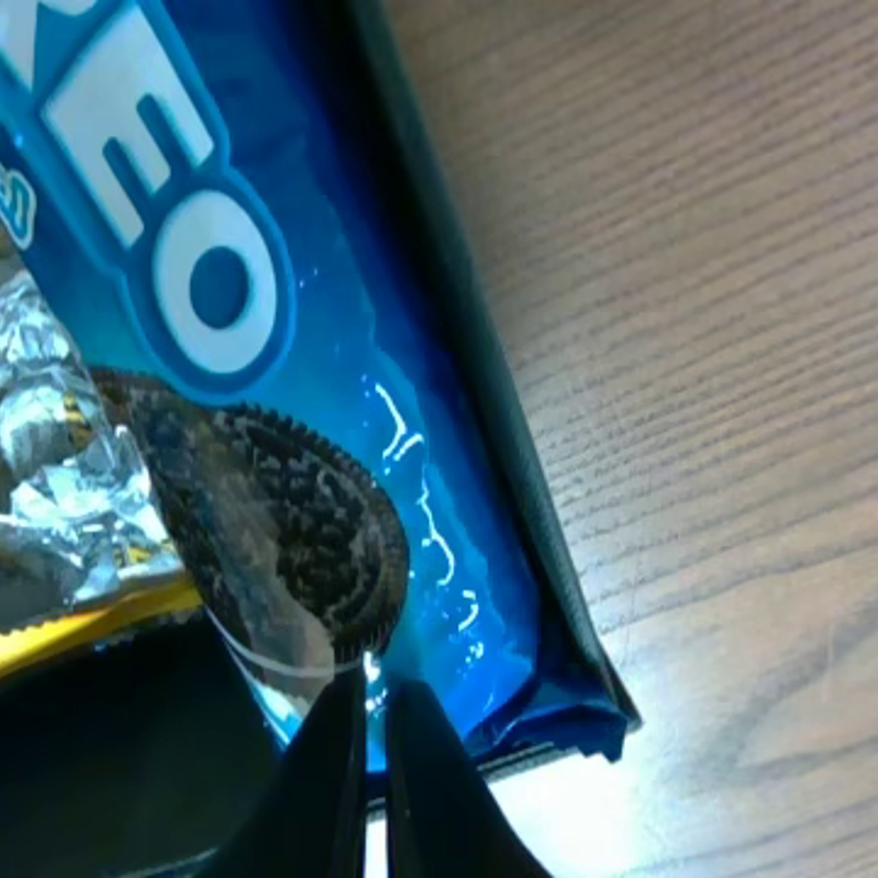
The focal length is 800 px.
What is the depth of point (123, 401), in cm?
9.0
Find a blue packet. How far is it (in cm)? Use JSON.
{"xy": [167, 169], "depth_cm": 7.9}
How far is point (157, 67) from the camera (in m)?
0.07
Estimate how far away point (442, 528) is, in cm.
9.4
